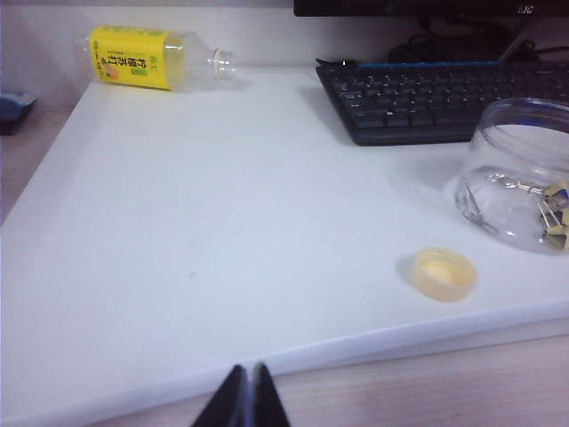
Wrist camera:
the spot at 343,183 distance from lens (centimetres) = 31.4
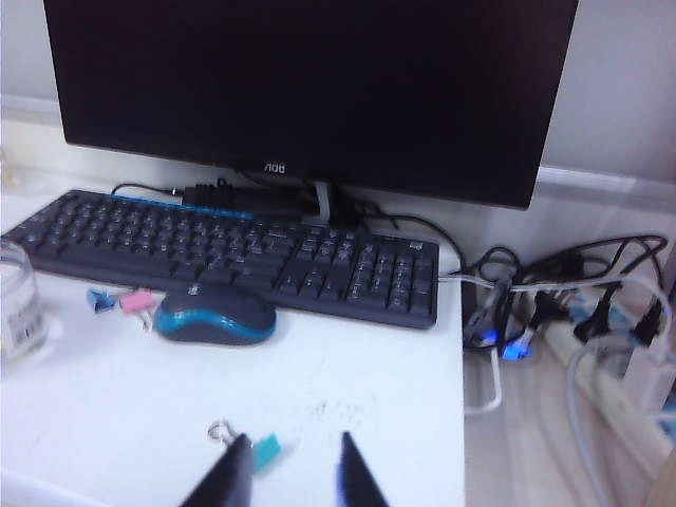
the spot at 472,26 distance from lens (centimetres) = 43.1
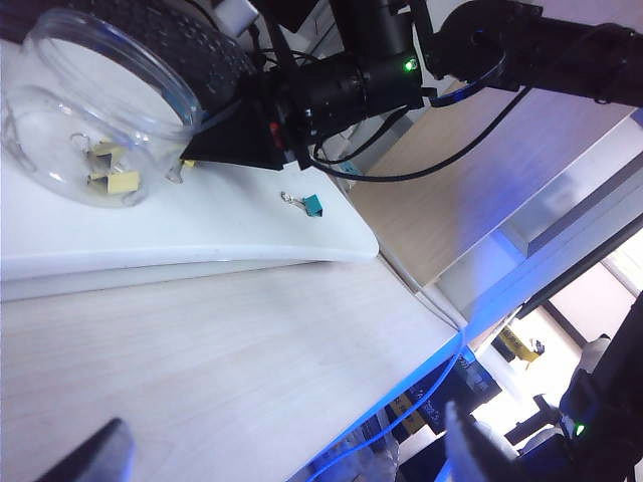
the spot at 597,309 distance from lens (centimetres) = 445.9
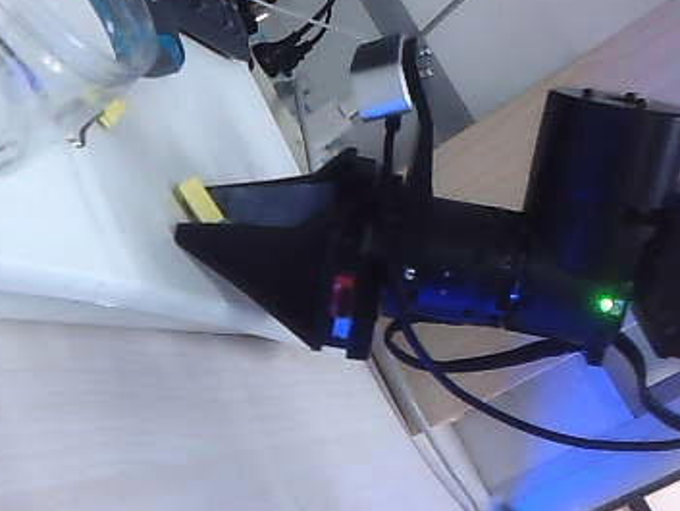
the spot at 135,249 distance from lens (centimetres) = 36.6
